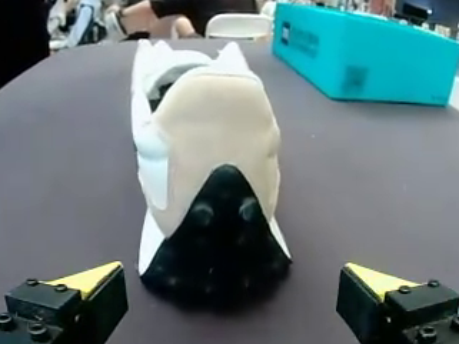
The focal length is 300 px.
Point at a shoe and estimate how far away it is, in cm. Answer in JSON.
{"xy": [215, 251], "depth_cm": 13.9}
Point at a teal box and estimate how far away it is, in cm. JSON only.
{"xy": [361, 57], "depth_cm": 43.6}
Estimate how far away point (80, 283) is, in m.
0.09
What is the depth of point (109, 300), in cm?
9.5
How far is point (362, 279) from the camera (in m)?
0.09
